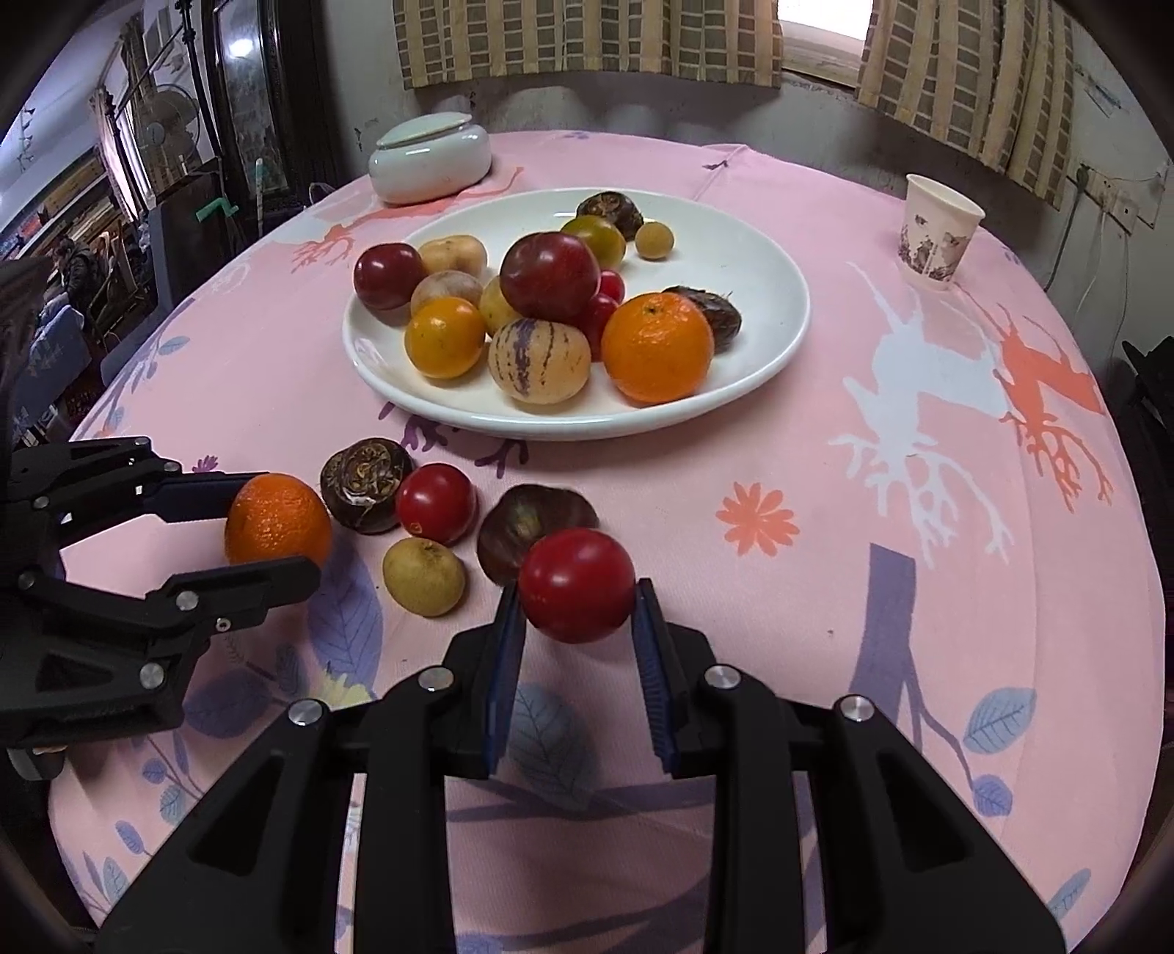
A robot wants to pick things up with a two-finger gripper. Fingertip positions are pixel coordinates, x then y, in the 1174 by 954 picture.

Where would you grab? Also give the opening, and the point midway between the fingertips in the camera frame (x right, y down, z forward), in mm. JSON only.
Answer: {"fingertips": [[378, 559], [503, 517]], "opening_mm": 52, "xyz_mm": [-53, 22, 163]}

